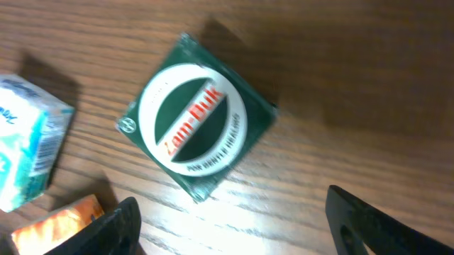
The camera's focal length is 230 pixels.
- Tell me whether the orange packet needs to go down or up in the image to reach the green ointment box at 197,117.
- up
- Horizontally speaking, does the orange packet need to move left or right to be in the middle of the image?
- right
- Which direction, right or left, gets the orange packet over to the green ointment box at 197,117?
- right
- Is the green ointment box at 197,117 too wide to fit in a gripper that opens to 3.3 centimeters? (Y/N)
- Y
